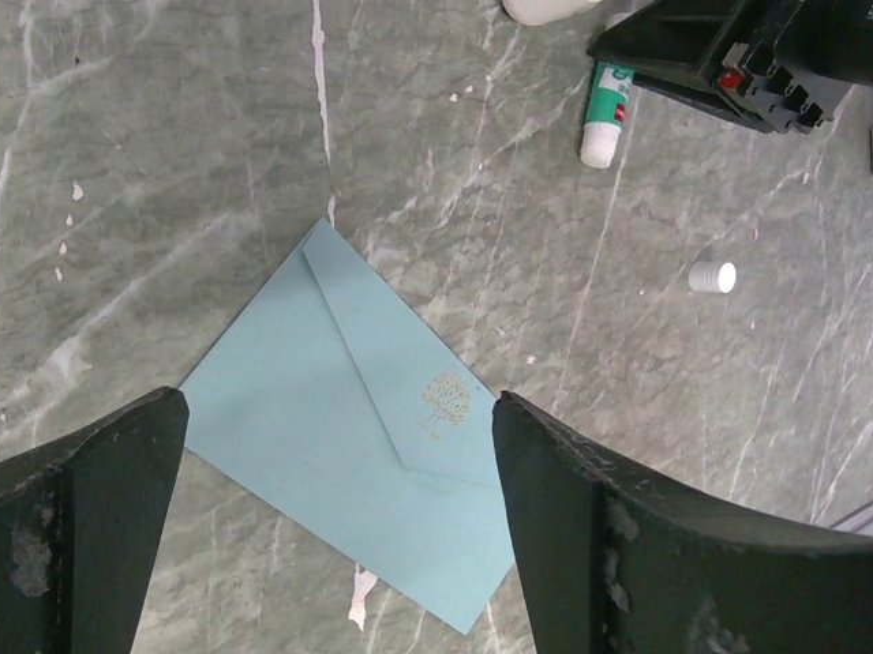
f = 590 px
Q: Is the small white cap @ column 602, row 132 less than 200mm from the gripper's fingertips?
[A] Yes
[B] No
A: [B] No
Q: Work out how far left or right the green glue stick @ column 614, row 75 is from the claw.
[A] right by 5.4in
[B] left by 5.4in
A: [A] right by 5.4in
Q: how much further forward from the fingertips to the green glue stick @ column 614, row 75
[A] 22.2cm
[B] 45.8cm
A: [A] 22.2cm
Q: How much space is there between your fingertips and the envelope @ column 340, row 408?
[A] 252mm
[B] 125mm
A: [B] 125mm
